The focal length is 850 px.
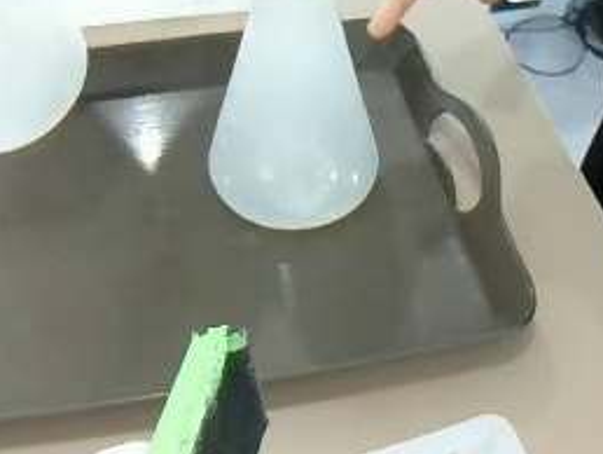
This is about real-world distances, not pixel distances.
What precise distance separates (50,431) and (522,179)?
32.9 cm

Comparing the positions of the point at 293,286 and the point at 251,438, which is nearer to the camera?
the point at 251,438

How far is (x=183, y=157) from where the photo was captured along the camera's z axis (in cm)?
55.5

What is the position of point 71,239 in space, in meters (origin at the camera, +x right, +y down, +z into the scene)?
(-0.142, 0.010, 0.511)

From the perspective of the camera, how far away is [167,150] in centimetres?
55.9

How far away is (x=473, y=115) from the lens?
0.520m

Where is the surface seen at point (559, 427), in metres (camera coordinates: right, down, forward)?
(0.131, 0.106, 0.421)

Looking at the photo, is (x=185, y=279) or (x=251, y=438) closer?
(x=251, y=438)

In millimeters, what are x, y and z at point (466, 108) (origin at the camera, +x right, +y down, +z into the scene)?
(104, -75, 527)

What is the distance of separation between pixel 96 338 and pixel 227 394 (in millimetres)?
353

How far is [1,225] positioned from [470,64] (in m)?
0.354

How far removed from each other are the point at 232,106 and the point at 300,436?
18.5 centimetres

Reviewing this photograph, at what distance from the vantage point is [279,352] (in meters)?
0.457

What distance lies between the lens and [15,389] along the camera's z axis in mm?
443

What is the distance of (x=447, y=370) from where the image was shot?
17.59 inches

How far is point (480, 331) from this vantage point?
0.460 m

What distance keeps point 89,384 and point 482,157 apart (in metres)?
0.263

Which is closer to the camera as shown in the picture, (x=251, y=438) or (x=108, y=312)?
(x=251, y=438)

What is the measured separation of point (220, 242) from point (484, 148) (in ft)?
0.553

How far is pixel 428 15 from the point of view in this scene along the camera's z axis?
65.9 centimetres

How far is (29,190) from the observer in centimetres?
53.7
